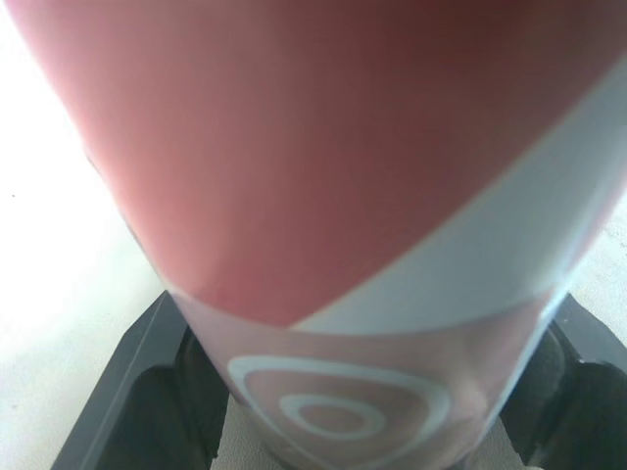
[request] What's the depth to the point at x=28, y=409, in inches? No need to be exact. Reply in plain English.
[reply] Seen from the camera, the point at x=28, y=409 lies at a depth of 3 in.
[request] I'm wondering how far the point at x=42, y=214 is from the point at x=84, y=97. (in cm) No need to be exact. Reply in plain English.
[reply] As the crow flies, the point at x=84, y=97 to the point at x=42, y=214 is 12 cm.
